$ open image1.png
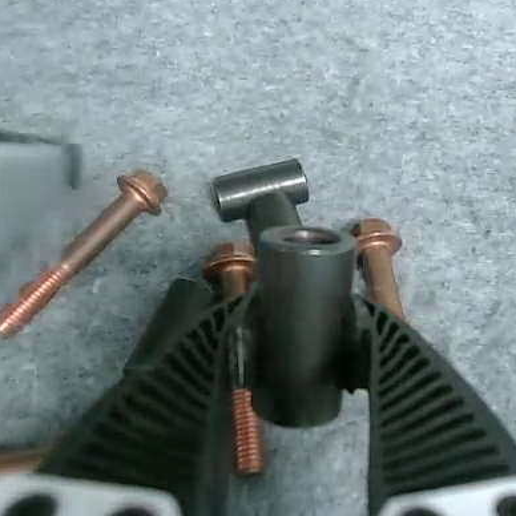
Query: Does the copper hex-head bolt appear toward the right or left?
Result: right
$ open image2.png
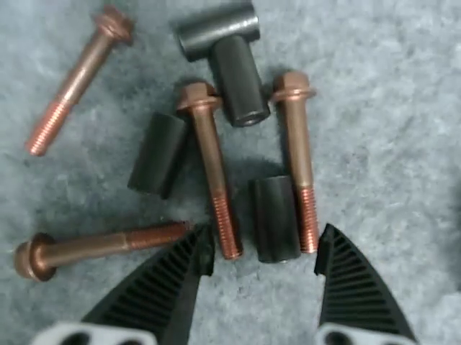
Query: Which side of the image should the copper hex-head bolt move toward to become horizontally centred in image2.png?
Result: right
